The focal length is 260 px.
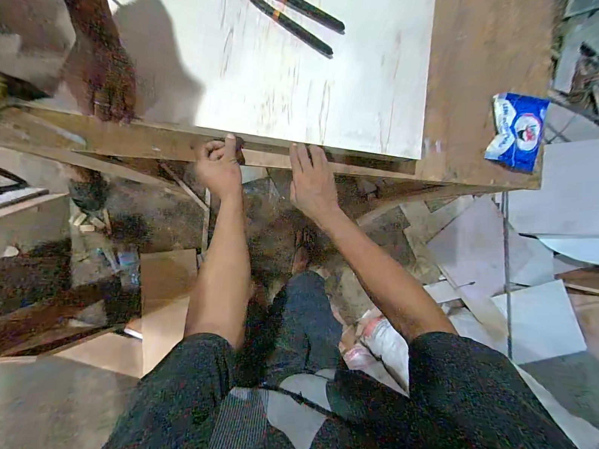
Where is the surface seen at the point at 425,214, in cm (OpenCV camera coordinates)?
(77.2, -6.4, 159.1)

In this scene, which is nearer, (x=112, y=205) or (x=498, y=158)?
(x=498, y=158)

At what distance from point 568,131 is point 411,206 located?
1011mm

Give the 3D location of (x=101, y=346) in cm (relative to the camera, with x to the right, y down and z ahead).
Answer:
(-89.9, 55.4, 117.7)

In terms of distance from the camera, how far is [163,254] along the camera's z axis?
130.2cm

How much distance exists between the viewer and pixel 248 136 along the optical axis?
0.494m

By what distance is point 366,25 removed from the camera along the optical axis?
503 millimetres

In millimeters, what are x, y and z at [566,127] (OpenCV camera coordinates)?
(1598, -579, 1550)

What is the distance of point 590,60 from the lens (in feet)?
4.827

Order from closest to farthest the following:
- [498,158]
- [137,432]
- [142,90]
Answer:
[137,432] < [142,90] < [498,158]

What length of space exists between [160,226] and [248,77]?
105.5cm

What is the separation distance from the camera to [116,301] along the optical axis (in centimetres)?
121.8

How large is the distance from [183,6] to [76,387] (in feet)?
5.261

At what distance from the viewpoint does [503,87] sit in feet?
1.969

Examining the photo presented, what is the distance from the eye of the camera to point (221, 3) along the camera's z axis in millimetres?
477

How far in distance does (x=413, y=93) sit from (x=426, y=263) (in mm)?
1239

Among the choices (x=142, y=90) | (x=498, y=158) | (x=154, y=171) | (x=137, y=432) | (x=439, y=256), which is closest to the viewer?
(x=137, y=432)

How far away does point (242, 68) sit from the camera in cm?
48.6

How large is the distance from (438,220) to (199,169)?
5.034 ft

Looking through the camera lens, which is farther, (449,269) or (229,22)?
(449,269)

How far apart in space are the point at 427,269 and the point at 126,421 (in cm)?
160.9

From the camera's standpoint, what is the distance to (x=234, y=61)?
0.483 meters

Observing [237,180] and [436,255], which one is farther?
[436,255]
